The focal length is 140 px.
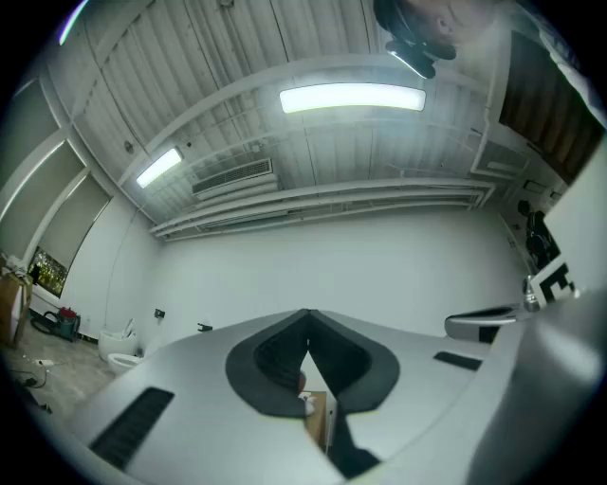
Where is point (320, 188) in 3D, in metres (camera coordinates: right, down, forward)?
(0.154, -0.567, 1.468)

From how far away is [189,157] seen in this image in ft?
4.614

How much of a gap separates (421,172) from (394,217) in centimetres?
78.4

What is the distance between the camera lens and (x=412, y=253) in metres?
1.338

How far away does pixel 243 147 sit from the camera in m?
1.406

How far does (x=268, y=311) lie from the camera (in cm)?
132.5

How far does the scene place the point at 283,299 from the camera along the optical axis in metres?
1.365

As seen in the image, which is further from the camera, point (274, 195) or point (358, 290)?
point (274, 195)

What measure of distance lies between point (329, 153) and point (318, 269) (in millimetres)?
1316

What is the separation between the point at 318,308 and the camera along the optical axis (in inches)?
49.39

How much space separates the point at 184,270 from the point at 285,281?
1765mm

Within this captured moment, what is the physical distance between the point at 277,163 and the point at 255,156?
27.5cm

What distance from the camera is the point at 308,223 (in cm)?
185.5

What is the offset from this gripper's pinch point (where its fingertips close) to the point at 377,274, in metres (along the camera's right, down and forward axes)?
(0.706, 0.276, 1.199)

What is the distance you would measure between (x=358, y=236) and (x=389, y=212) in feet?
1.885

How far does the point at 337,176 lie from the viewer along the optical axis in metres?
1.735

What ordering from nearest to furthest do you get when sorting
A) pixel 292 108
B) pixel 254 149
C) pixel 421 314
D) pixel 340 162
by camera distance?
1. pixel 292 108
2. pixel 421 314
3. pixel 254 149
4. pixel 340 162

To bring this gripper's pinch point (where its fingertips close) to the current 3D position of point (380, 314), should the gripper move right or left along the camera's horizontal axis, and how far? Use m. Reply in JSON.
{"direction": "right", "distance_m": 0.659}

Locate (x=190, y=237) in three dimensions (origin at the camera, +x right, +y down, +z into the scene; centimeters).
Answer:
(-209.9, -6.9, 219.4)

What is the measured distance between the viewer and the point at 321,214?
5.884 ft

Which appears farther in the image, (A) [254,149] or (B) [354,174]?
(B) [354,174]

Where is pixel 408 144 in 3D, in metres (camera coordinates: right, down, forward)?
(1.196, -1.130, 1.267)

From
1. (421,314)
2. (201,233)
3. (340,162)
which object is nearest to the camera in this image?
(421,314)

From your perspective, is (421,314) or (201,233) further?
(201,233)

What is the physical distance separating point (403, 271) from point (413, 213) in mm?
863

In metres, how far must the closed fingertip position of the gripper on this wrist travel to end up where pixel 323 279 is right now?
1.345

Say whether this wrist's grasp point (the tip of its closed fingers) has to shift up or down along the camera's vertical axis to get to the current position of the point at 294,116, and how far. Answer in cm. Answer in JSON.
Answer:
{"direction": "up", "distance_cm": 128.9}
